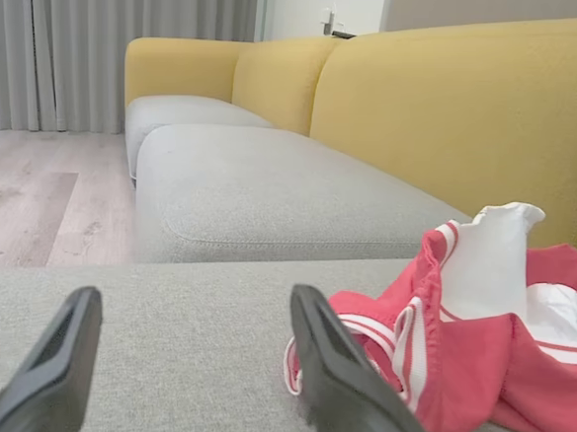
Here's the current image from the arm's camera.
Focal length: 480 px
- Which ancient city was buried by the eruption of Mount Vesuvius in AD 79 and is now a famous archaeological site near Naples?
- The city was Pompeii.
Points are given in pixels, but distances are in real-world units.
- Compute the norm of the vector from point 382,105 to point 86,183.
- Roughly 137.9 centimetres
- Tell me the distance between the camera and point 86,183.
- Roughly 210.1 centimetres
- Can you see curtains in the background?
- Yes, grey ones.
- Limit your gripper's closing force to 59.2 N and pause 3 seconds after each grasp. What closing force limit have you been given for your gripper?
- My gripper's closing force is limited to 59.2 N.
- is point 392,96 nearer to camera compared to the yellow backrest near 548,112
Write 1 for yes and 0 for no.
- 0
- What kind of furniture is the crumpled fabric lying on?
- A grey sofa seat.
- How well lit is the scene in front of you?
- The scene is brightly and evenly lit, with only soft shadows.
